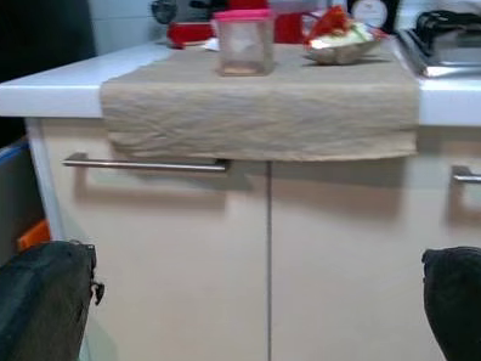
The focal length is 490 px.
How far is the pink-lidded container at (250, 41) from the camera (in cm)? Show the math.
Real size ~ 5.9 cm
Opposite edges: (218, 43), (272, 41)
Size in pixels = sqrt((272 - 218)**2 + (43 - 41)**2) = 54 px
Depth = focal length * real size / size in pixels = 490 * 5.9 / 54 = 53.5 cm
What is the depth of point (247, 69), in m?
0.551
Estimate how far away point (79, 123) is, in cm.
58.1
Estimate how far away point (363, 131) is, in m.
0.474
